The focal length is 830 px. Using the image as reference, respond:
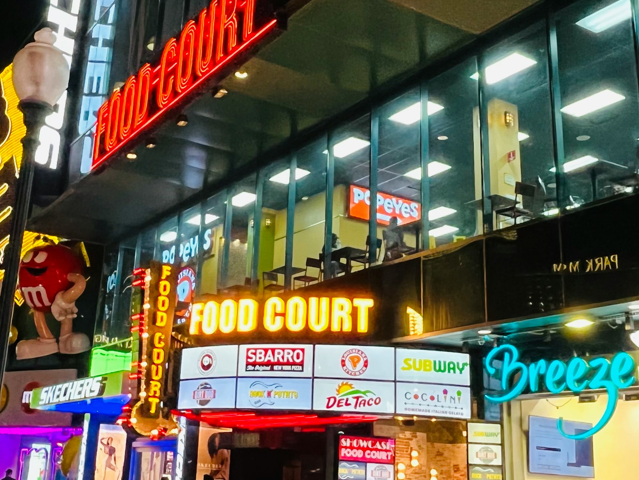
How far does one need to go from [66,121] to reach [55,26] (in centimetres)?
324

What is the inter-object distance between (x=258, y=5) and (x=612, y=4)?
5.97m

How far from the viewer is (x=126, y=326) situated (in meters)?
25.8

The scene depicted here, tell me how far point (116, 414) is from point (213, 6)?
600 inches

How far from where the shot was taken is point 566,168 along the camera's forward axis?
43.0 feet

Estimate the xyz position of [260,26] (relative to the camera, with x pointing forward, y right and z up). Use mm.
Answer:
(14537, -1065, 3819)

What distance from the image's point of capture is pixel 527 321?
12791 mm

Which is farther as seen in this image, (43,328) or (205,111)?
(43,328)

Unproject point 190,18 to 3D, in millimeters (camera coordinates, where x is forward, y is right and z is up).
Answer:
(19862, -3163, 5440)

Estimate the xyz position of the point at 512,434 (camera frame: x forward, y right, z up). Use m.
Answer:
(14.65, 3.30, -3.31)

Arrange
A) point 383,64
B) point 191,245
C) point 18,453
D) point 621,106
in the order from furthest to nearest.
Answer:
point 18,453 > point 191,245 > point 383,64 > point 621,106

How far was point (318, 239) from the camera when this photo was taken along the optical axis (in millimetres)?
18703

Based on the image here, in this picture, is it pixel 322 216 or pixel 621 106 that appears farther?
pixel 322 216

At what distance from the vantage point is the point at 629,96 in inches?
523

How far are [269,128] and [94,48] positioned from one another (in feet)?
33.3

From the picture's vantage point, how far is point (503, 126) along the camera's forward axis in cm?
1497

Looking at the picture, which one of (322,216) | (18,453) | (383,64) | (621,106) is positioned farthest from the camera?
(18,453)

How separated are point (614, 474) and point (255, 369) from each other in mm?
6968

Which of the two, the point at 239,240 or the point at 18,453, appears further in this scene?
the point at 18,453

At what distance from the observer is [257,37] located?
14.6 m

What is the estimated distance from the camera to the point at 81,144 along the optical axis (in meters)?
24.0

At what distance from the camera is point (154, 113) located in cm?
1823

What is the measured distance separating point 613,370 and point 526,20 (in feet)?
19.4
